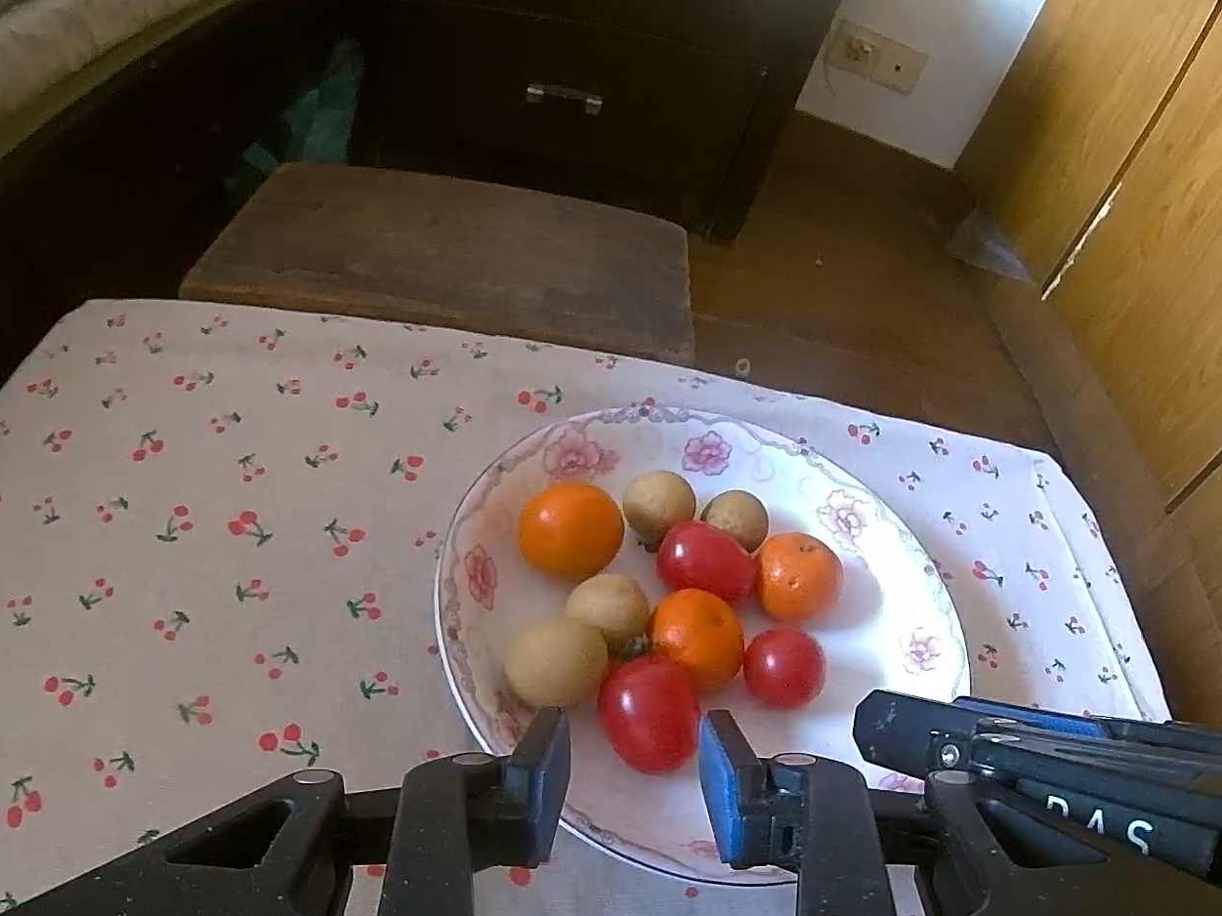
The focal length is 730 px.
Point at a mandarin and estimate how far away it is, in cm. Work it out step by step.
Location: (695, 639)
Opposite edges: (660, 601), (738, 672)
Size in the image = √((738 − 660)² + (672 − 601)²) = 105 px
Physical size ≈ 3.4 cm
Distance = focal length × physical size / size in the image = 730 × 3.4 / 105 = 23.6 cm
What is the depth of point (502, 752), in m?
0.184
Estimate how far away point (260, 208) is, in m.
0.352
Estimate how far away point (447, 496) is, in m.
0.274
